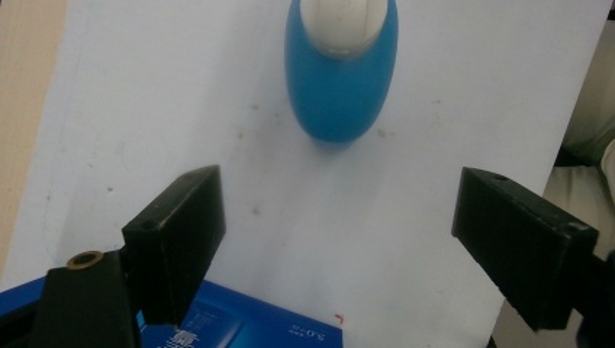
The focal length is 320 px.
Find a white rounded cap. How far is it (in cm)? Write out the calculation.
Location: (343, 22)
Edges: (306, 29), (380, 29)
Apparent span = 380 - 306 = 74 px
Physical span: about 2.8 cm
Distance = focal length * physical span / apparent span = 320 * 2.8 / 74 = 12.1 cm
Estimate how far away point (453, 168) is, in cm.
30.0
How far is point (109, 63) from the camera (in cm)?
31.8
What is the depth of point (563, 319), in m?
0.069
